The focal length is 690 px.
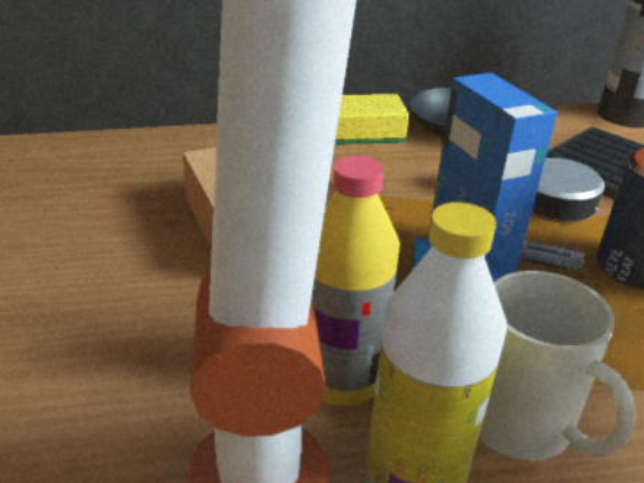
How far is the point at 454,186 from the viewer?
61.6cm

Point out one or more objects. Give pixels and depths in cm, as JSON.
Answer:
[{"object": "bottle", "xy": [435, 371], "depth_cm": 35.0}, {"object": "box", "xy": [495, 160], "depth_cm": 55.4}, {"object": "mug", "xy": [552, 373], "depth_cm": 42.2}]

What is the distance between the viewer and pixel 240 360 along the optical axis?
12.31 inches

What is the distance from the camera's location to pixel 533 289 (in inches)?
18.87

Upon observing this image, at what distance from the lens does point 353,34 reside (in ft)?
3.170

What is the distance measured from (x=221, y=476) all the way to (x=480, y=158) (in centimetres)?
33.0

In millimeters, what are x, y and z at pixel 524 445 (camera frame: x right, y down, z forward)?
(134, 136, 461)

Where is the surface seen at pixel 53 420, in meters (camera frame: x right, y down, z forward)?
(-0.190, 0.127, 0.475)

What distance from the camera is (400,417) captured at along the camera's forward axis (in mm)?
379

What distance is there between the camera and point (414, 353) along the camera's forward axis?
35.0 centimetres

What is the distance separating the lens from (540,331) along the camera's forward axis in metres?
0.497

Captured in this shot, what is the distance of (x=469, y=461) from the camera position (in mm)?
407

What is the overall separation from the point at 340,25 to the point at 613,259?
469 millimetres
